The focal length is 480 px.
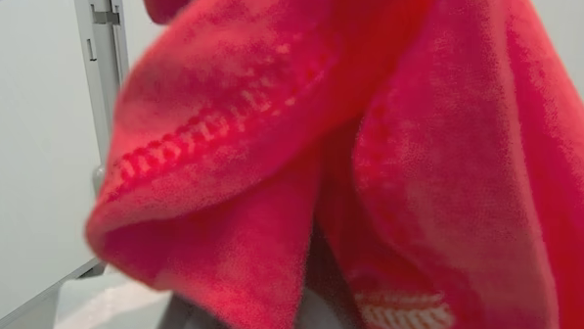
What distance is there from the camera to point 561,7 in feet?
1.84

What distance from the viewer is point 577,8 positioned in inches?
21.87

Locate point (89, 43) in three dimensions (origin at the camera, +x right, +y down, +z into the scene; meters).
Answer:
(-0.325, -0.194, 0.740)

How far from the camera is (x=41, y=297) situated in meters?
0.77

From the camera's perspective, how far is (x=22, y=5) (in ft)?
2.04

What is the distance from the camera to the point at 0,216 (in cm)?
66.7

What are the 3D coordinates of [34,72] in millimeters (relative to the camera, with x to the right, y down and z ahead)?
(-375, -133, 664)

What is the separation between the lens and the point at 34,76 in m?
0.67

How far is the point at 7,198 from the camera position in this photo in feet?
2.19

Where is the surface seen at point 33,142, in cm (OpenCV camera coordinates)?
(-38.8, -3.2, 68.8)

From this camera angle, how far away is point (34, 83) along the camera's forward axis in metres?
0.67

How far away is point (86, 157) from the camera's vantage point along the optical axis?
31.05 inches
